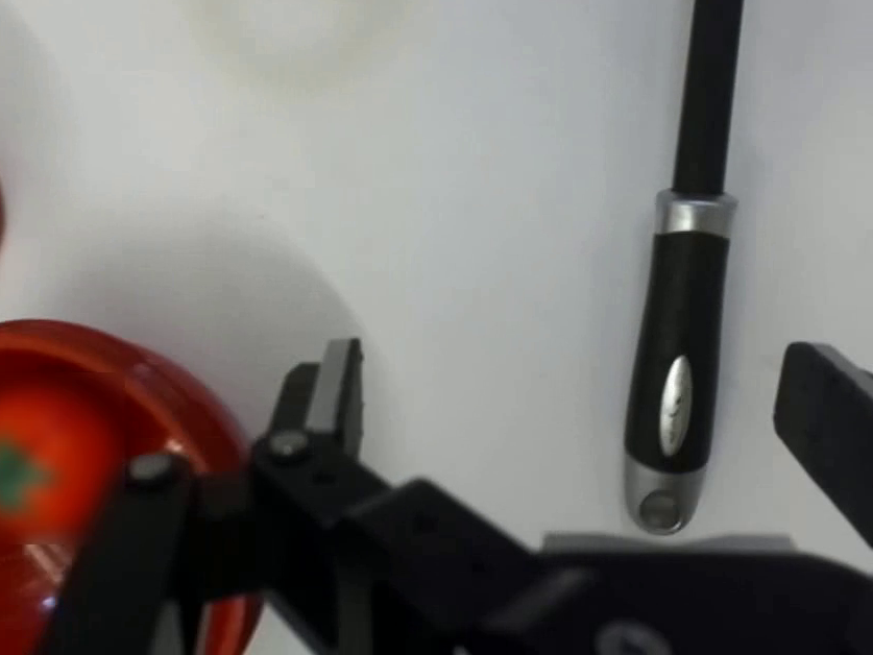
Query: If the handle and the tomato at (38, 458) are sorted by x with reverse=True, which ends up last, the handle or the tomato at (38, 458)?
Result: the tomato
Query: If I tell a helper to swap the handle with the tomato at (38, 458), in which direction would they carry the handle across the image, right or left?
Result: left
